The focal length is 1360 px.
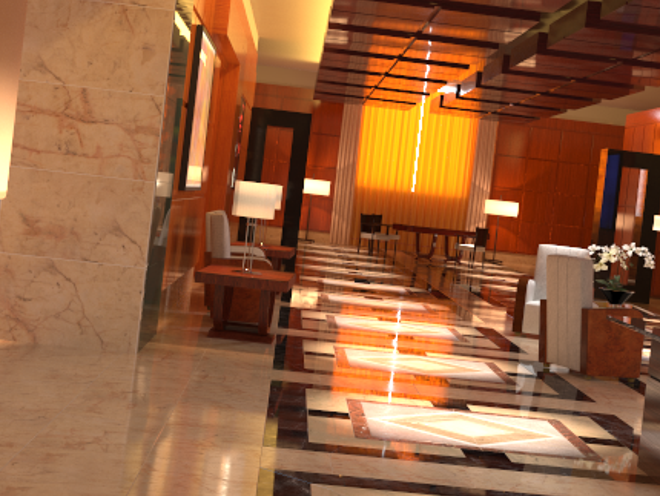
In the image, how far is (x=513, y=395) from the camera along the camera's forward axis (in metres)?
9.45

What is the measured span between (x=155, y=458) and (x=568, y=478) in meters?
2.02

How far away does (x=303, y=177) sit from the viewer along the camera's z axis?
22.2m

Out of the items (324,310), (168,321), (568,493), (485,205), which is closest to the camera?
(568,493)

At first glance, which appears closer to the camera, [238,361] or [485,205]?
[238,361]

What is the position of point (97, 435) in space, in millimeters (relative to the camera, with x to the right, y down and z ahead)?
(-1092, 880, 6502)

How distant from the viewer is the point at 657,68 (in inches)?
671

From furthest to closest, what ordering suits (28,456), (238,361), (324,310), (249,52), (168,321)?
(249,52) > (324,310) > (168,321) > (238,361) > (28,456)

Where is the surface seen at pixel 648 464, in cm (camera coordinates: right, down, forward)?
(164, 111, 696)

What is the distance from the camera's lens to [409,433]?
7.45 metres

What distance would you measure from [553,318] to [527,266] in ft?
71.9

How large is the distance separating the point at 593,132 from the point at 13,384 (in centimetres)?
2779

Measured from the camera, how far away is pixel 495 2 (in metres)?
13.1

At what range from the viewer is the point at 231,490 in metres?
5.64

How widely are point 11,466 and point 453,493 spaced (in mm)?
1891

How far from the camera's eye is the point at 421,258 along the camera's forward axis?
30.5 metres

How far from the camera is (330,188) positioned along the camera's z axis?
33.8 meters

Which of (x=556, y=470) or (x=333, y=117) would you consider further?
(x=333, y=117)

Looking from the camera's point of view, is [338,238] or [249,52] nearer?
[249,52]

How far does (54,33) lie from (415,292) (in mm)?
10281

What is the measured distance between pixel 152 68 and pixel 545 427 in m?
3.65

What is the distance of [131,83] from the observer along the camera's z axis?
9.43m

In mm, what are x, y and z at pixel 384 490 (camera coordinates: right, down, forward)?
(239, 1053, 5942)
